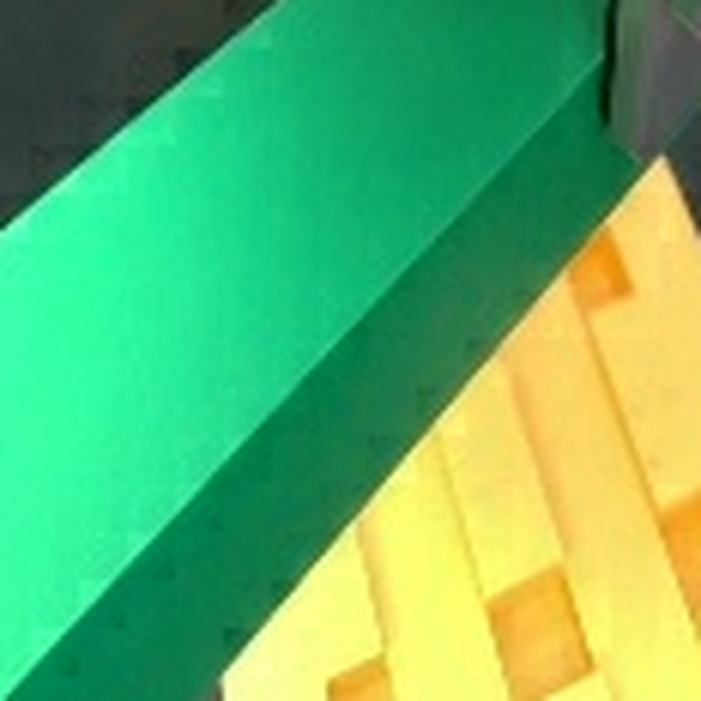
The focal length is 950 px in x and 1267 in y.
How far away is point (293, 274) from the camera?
120 millimetres

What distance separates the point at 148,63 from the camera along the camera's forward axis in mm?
458

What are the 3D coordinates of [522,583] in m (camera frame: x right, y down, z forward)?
(0.066, 0.066, 0.362)

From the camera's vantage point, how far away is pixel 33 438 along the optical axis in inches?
4.47

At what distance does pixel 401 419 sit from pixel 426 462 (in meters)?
0.255

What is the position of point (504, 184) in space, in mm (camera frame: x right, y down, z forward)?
(21, -17, 127)

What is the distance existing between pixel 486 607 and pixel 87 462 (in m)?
0.273

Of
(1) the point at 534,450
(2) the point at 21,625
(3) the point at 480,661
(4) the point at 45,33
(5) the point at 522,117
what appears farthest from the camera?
(4) the point at 45,33

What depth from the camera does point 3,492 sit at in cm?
11.1

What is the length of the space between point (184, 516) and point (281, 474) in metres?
0.015

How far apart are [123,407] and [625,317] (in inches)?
12.29

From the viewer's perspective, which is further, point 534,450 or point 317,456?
point 534,450

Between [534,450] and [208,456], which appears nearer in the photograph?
[208,456]

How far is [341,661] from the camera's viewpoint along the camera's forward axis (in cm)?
36.1

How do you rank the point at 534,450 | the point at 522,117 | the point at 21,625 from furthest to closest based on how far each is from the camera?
the point at 534,450 → the point at 522,117 → the point at 21,625

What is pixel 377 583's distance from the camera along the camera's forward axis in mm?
378

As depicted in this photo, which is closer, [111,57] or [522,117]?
[522,117]

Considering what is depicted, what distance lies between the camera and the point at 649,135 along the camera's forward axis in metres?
0.137

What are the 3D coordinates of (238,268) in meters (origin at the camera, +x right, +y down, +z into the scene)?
(-0.014, -0.008, 0.121)

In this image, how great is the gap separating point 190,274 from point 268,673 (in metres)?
0.260

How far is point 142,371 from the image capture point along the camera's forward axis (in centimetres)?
11.6

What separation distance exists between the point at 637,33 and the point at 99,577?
0.083 meters

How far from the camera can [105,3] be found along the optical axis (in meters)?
0.434
